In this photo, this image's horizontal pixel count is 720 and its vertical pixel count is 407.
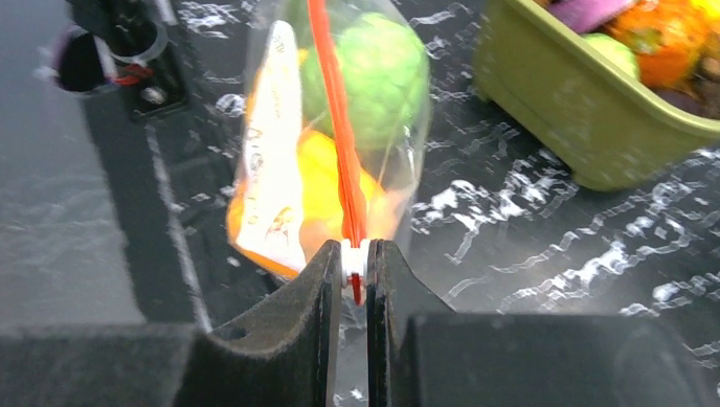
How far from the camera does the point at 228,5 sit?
1.852 ft

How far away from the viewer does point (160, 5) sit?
1.842 feet

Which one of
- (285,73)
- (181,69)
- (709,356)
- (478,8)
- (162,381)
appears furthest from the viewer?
(478,8)

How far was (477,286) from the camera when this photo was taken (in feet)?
1.444

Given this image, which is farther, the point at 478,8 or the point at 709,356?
the point at 478,8

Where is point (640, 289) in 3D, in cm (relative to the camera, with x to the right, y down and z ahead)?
(28.3, 8.6, 44.1)

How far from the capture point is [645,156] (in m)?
0.380

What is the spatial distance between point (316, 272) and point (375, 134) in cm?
8.9

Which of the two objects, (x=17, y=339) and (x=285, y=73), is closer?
(x=17, y=339)

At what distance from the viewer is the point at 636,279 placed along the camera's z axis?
0.445 metres

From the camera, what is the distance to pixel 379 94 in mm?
191

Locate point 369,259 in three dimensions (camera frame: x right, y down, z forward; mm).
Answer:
(3, 17, 140)

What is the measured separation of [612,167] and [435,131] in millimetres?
184

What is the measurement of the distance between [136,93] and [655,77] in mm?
551

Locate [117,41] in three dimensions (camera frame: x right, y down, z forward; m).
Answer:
(-0.248, -0.167, 0.473)

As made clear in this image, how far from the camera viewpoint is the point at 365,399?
0.403m

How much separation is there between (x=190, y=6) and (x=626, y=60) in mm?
494

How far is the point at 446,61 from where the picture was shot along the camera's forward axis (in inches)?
21.27

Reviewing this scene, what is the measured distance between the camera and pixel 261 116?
0.193m

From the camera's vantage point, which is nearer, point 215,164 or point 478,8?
point 215,164

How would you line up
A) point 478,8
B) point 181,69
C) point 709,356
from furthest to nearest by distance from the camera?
1. point 478,8
2. point 181,69
3. point 709,356

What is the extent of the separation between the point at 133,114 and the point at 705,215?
2.077 ft

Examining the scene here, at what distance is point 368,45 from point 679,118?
0.260 meters
